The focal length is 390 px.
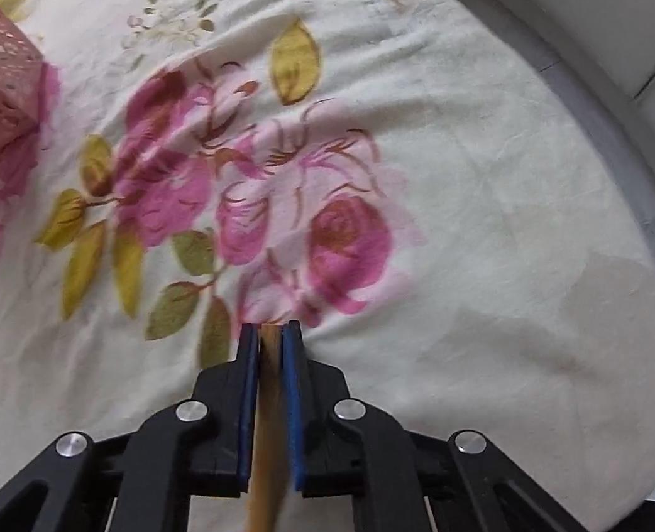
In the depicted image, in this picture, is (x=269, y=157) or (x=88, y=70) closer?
(x=269, y=157)

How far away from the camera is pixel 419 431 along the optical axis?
117 millimetres

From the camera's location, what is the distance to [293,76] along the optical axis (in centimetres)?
15.3

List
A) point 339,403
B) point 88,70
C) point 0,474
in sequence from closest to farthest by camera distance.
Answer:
point 339,403 < point 0,474 < point 88,70

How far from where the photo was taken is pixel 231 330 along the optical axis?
0.130m

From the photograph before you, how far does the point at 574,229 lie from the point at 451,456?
10.5 cm

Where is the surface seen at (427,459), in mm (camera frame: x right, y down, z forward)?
(22, 41, 74)

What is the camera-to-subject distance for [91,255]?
14.0cm

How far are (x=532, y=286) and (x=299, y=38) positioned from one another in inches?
5.69

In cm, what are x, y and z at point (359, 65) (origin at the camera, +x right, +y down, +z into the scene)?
(1.6, -8.5, 15.1)

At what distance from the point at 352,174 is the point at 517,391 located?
0.321ft

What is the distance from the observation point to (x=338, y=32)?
6.16 inches

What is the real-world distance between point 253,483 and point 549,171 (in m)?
0.159

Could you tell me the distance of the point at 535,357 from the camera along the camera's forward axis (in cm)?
11.9

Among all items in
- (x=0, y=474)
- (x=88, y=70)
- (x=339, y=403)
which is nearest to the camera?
(x=339, y=403)

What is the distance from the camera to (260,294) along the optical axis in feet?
0.434

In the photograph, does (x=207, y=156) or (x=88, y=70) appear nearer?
(x=207, y=156)

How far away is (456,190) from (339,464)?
10.3cm

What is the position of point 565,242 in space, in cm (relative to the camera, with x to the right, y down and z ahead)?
(9.1, -0.7, 12.7)

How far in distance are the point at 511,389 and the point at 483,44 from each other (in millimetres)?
148

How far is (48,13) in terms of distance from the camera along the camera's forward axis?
0.191 m

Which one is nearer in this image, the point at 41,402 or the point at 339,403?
the point at 339,403

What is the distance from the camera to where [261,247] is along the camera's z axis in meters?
0.136
